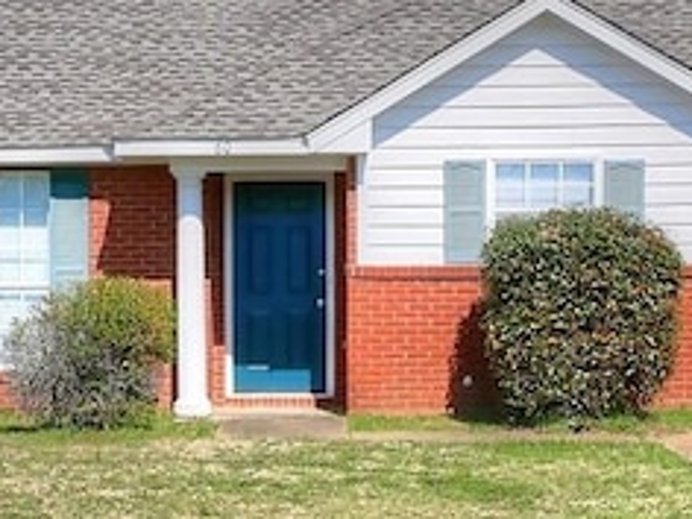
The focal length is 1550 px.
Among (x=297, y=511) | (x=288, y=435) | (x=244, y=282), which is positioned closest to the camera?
(x=297, y=511)

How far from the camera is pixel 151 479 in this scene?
1021cm

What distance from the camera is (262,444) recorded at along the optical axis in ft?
40.1

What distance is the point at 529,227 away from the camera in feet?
44.7

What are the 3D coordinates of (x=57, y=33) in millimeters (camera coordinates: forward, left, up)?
(17230, 3211, 2512)

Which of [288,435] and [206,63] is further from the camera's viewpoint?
[206,63]

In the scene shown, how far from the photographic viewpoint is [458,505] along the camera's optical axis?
9.33 m

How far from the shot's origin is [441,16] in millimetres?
17396

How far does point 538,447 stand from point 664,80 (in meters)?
4.02

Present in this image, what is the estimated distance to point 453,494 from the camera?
32.0 feet

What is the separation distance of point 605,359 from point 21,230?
5.80 m

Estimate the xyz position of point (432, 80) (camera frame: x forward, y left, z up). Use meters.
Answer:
(14.19, -0.76, 1.60)

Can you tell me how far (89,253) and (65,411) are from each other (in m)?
2.66

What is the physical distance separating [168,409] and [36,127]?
306 cm

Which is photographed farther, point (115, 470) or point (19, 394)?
point (19, 394)

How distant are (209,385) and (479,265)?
2.99 meters

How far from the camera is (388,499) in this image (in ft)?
31.2

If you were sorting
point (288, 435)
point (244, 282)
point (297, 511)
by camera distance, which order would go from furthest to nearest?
point (244, 282)
point (288, 435)
point (297, 511)

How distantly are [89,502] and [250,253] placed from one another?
6.46m

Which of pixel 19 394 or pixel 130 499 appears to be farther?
pixel 19 394

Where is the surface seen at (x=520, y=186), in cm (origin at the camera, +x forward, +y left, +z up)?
(1446, -158, 66)

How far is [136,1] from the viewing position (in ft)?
59.2

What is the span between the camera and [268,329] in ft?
51.0
